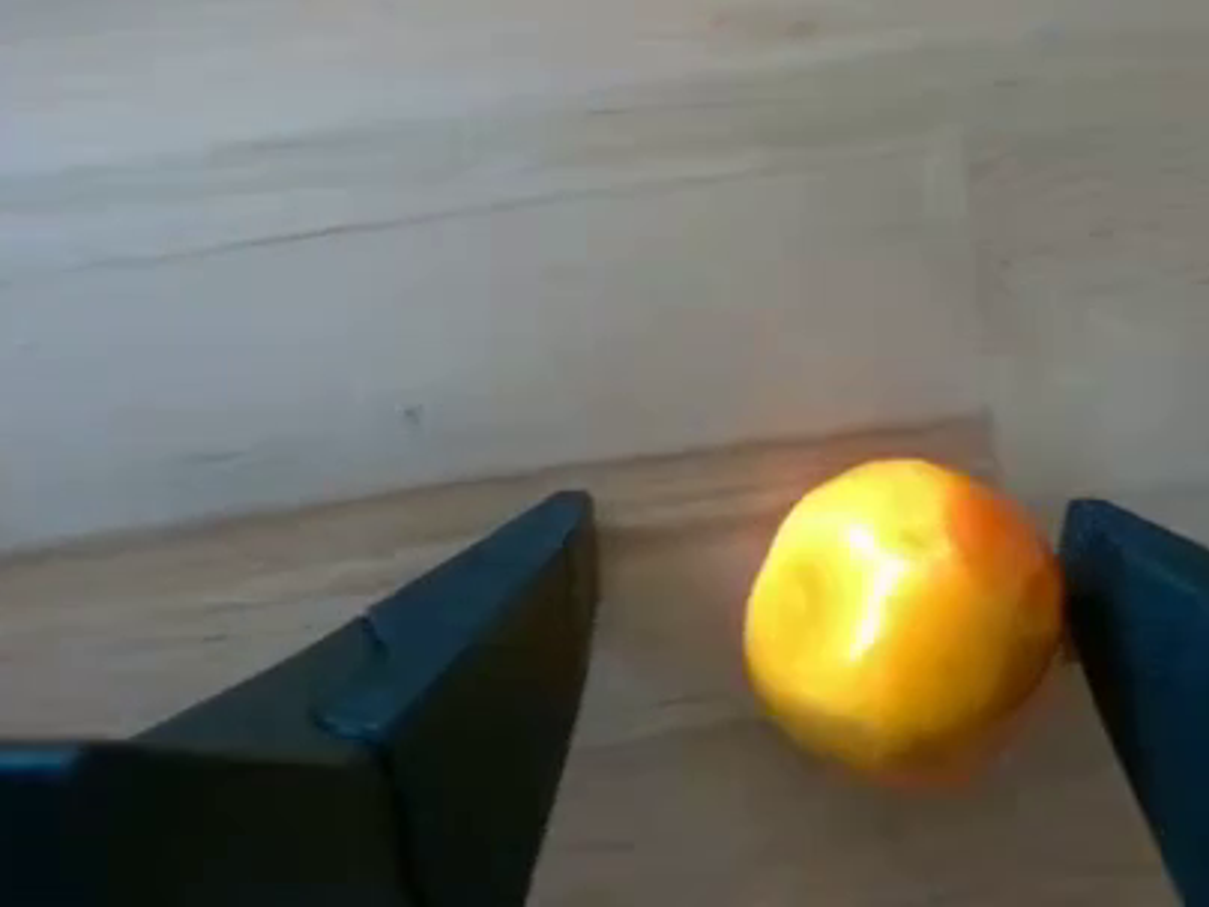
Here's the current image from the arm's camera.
the small orange fruit broader than 0.05 m
Reply YES or NO.
NO.
